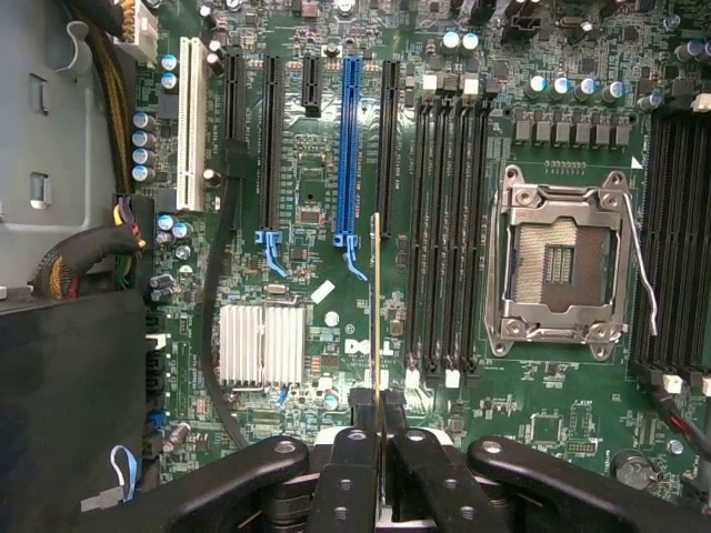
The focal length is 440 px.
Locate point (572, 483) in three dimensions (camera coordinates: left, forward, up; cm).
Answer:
(-4.4, 8.7, -4.2)

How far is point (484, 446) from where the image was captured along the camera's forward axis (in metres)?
0.103

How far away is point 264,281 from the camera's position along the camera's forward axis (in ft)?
0.784

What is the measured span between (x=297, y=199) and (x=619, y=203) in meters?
0.171

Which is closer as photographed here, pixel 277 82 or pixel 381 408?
pixel 381 408

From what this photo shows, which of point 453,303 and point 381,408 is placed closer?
point 381,408

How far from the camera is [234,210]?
23.5 centimetres

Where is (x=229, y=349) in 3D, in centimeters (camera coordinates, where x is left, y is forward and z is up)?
(6.7, 23.4, -4.1)

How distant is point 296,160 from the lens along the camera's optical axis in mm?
234

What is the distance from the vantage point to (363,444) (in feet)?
0.345

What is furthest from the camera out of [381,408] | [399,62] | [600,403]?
[600,403]

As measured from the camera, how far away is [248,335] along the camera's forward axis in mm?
234

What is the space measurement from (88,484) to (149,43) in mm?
207

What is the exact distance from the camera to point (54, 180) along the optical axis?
0.610ft

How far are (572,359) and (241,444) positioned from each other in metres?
0.190

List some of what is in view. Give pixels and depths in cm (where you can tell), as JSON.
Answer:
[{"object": "ram", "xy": [377, 310]}, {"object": "motherboard", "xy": [321, 210], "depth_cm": 23.6}, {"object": "open cpu socket", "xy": [557, 261], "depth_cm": 23.5}]

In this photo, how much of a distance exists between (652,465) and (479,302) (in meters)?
0.134

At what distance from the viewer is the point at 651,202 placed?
0.229 metres
